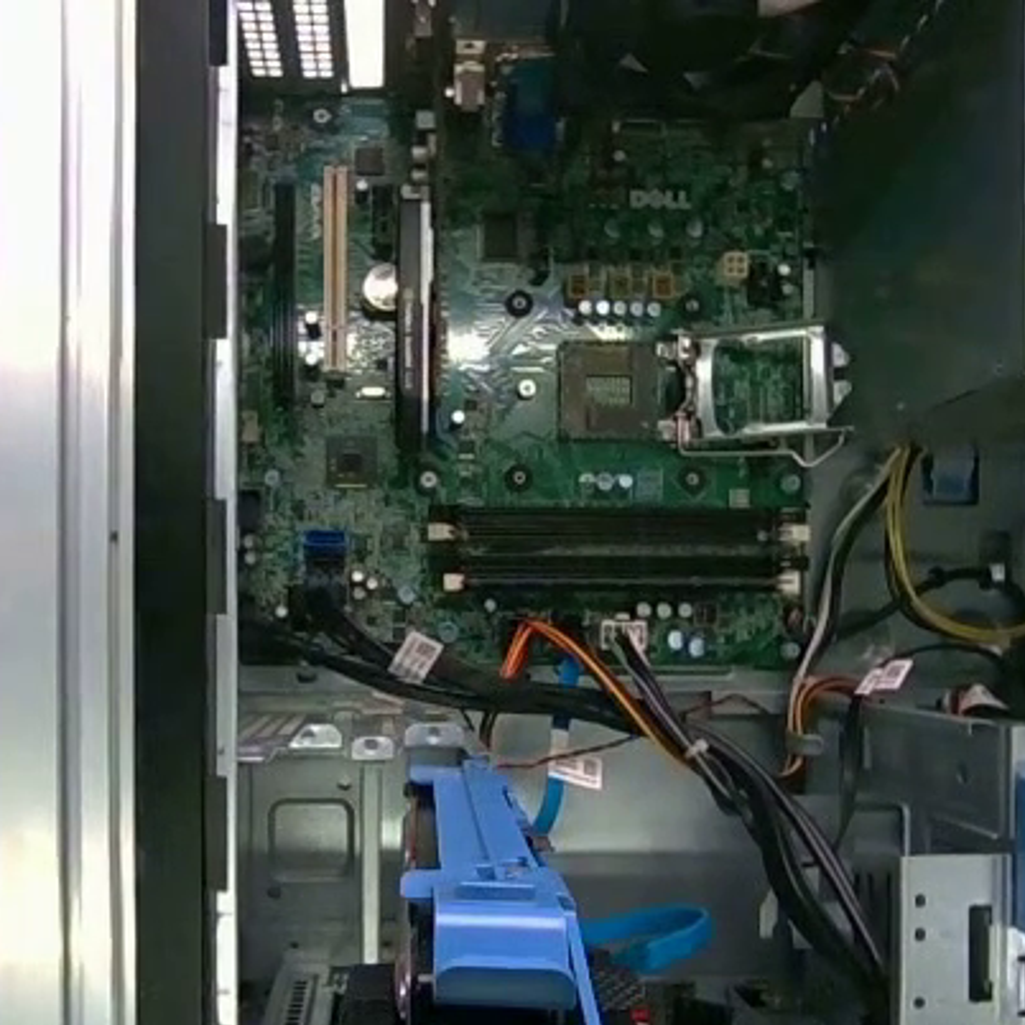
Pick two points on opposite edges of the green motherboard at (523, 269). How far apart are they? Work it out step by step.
Physical size ≈ 22.4 cm
Opposite edges: (517, 615), (528, 62)
Size in pixels = sqrt((528 - 517)^2 + (615 - 62)^2) = 553 px
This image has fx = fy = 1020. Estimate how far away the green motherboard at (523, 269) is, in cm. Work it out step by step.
Depth = focal length * physical size / size in pixels = 1020 * 22.4 / 553 = 41.3 cm
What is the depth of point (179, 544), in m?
0.27
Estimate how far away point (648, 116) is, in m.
0.39
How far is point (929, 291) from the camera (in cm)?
35.2
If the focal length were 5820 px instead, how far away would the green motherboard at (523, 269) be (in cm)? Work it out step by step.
Depth = focal length * physical size / size in pixels = 5820 * 22.4 / 553 = 235.7 cm
